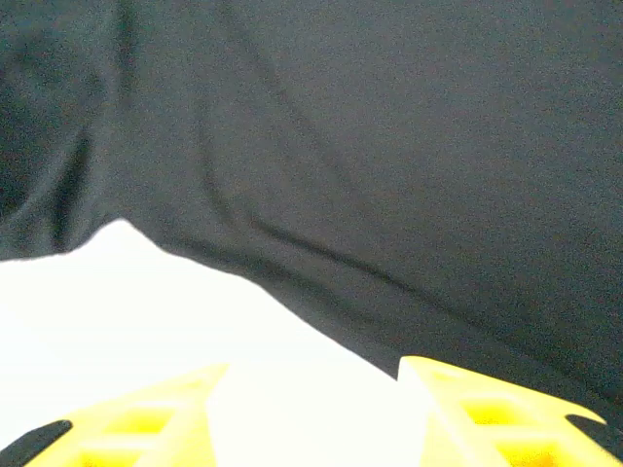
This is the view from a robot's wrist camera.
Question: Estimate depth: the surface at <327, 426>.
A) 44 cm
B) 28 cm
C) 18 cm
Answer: C

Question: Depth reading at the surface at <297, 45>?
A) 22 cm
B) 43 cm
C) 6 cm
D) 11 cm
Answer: A

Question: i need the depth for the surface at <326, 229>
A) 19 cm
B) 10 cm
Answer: A

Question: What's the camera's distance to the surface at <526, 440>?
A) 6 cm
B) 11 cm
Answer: A

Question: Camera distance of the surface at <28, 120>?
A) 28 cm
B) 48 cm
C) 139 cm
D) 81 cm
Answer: A

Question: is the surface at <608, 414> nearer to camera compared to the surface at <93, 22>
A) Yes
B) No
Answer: A

